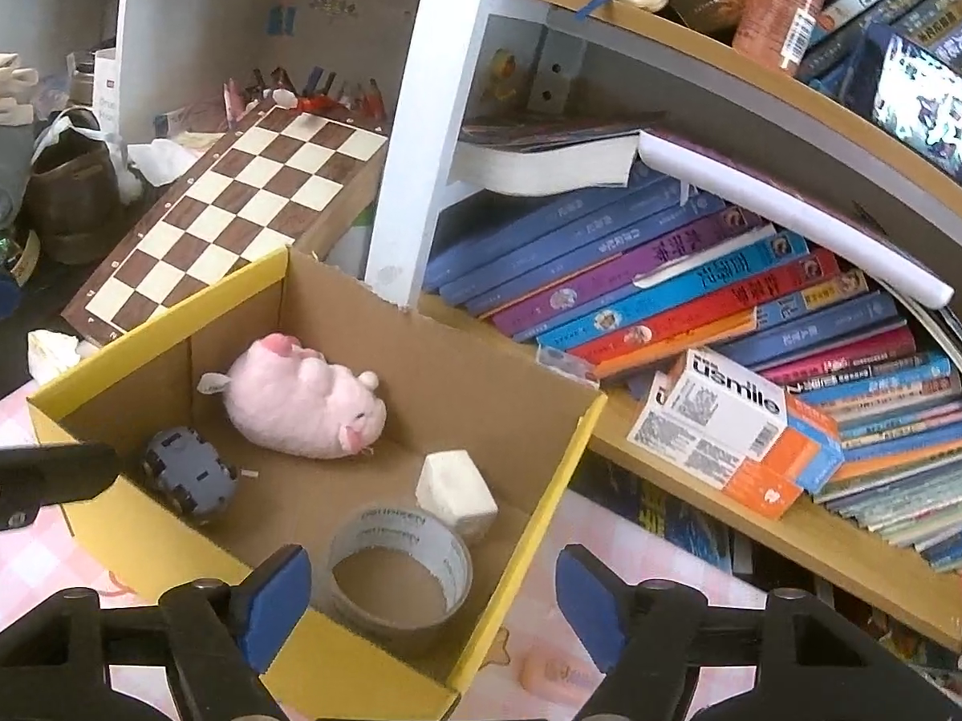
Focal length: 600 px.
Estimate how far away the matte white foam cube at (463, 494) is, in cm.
38.7
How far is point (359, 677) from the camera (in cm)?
21.7
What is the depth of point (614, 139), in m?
0.347
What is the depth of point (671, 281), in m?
0.420
